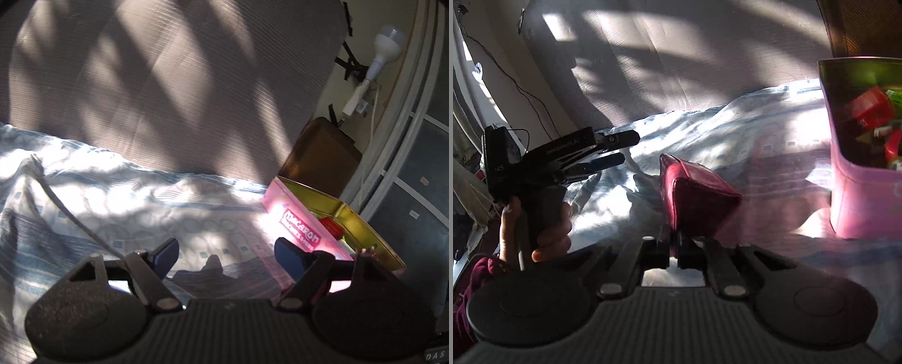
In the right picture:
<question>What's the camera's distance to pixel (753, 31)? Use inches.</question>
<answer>Approximately 11.8in.</answer>
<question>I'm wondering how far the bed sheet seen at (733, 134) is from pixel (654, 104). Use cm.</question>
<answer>That's roughly 26.6cm.</answer>
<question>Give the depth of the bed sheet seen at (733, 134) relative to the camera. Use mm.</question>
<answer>The camera is 317mm from the bed sheet seen at (733, 134).</answer>
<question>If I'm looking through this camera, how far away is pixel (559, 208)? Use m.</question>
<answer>I'd estimate 0.197m.</answer>
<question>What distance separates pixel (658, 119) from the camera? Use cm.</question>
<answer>Estimated at 49.2cm.</answer>
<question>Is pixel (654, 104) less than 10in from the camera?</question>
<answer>No</answer>
